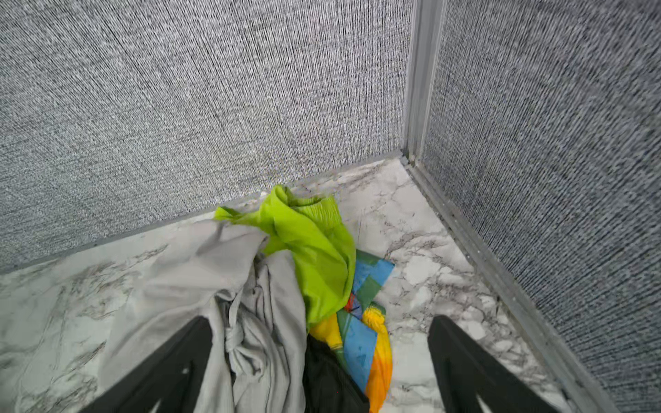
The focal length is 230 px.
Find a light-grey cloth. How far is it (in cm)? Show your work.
Pixel: (212, 277)
Edges: (117, 315), (304, 318)
Size in the image = sqrt((304 - 117)^2 + (318 - 315)^2) = 187 px
Physical size: about 19.1 cm
Depth = focal length * physical size / size in the image = 230 * 19.1 / 187 = 23.5 cm
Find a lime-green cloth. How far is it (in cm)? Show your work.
Pixel: (301, 222)
Edges: (265, 198), (348, 296)
Size in the image = sqrt((348 - 265)^2 + (296 - 198)^2) = 128 px
Physical size: about 17.7 cm
Depth = focal length * physical size / size in the image = 230 * 17.7 / 128 = 31.8 cm
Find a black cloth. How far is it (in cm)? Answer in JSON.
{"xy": [334, 394], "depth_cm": 25.2}
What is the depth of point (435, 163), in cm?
51.8
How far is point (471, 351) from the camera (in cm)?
7.3
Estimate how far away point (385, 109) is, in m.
0.515
